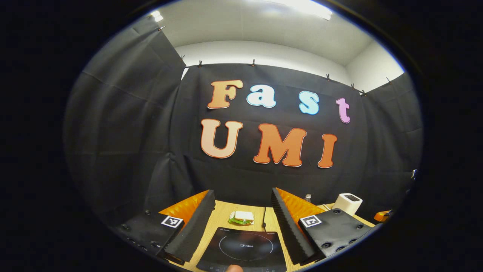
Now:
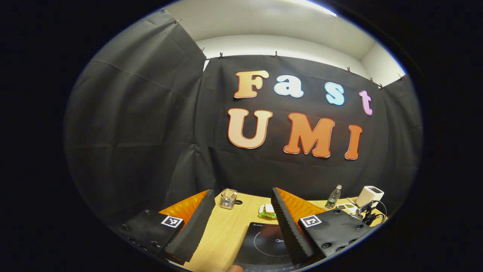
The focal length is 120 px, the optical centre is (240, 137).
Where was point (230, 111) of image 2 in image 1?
[203, 121]
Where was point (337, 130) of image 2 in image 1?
[309, 139]
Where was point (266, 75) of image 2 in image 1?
[240, 85]
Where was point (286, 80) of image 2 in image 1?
[260, 90]
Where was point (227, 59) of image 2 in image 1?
[205, 68]
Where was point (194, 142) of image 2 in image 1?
[170, 151]
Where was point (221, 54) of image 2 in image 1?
[200, 62]
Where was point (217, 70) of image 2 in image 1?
[194, 79]
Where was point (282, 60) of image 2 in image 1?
[258, 69]
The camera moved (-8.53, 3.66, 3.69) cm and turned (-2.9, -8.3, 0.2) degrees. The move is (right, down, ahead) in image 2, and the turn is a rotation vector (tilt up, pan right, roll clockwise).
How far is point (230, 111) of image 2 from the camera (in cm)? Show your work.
Same point in image 1: (203, 121)
Lens distortion: small
Corrected for the turn = (203, 121) rotated by (2.9, 8.3, -0.2) degrees = (221, 115)
Disparity in x = 221 - 230 = -9 px, too small to triangulate
Depth by eye: about 93.9 cm
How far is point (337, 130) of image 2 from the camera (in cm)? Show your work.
Same point in image 1: (309, 139)
Lens distortion: too large to triangulate
Depth by eye: about 68.1 cm
